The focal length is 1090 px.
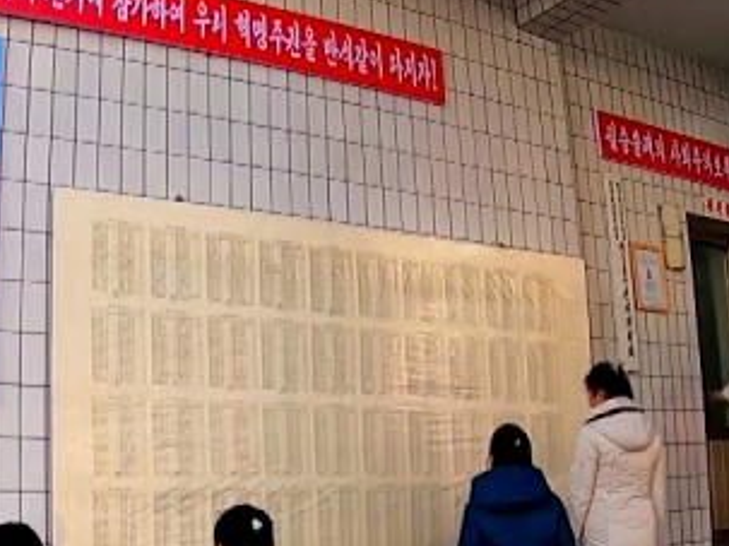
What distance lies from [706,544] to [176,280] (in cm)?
349

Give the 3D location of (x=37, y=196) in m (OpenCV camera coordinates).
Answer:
(-1.30, -0.31, 4.27)

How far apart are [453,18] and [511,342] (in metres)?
1.70

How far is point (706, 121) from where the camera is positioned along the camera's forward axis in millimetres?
7146

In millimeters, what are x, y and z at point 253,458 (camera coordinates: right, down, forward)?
(-463, 775, 4519)

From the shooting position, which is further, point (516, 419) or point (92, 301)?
point (516, 419)

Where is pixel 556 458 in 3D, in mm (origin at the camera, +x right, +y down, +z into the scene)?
(959, 929, 5518)

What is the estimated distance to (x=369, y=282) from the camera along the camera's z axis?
5.04 meters

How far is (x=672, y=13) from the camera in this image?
259 inches

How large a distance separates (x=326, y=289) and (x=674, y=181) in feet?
9.30

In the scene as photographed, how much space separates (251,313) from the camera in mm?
4634

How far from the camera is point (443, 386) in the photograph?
204 inches

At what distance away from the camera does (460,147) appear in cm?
557

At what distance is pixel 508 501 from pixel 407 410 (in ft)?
2.92

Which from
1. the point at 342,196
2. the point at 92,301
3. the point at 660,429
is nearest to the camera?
the point at 92,301

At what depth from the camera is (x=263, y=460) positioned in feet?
14.9

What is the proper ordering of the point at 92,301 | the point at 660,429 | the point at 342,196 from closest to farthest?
1. the point at 92,301
2. the point at 342,196
3. the point at 660,429

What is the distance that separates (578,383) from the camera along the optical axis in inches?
224

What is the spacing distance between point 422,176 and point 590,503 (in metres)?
1.80

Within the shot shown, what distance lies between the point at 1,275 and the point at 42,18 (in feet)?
3.56

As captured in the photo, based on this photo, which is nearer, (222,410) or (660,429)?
(222,410)

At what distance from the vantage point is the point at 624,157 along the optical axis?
21.2 ft

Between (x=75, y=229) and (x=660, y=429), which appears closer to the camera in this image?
(x=75, y=229)
